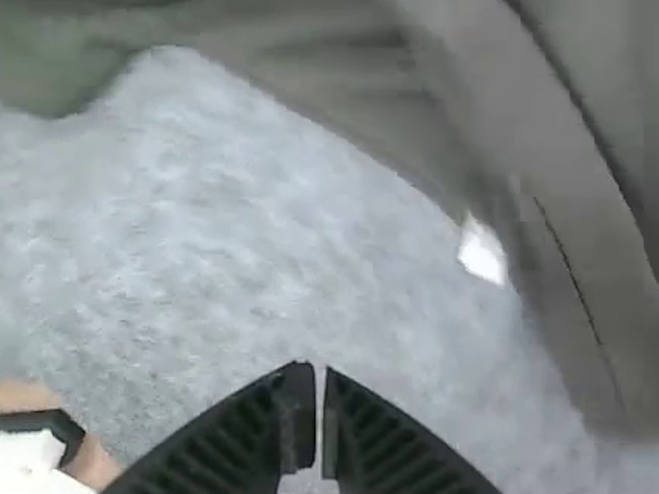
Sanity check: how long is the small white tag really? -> 0.02 metres.
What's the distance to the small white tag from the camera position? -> 0.22 metres.
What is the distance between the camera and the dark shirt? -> 0.20 metres.
